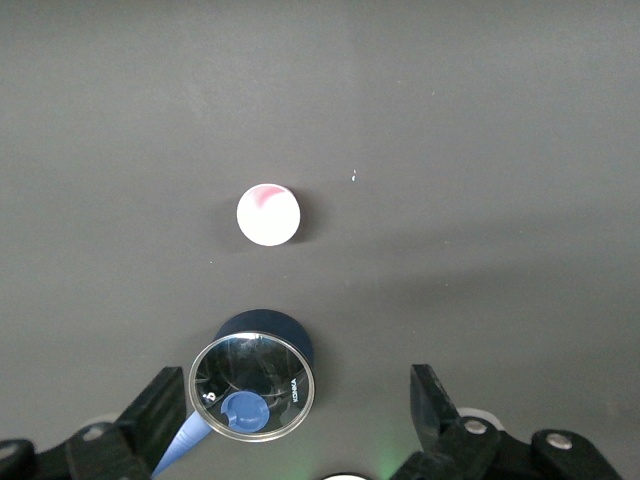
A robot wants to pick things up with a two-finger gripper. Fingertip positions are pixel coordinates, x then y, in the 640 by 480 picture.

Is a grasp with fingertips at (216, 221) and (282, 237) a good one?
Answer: No

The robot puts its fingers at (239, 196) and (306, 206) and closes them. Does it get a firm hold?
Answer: Yes

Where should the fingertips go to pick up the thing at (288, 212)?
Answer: [[243, 188], [299, 232]]

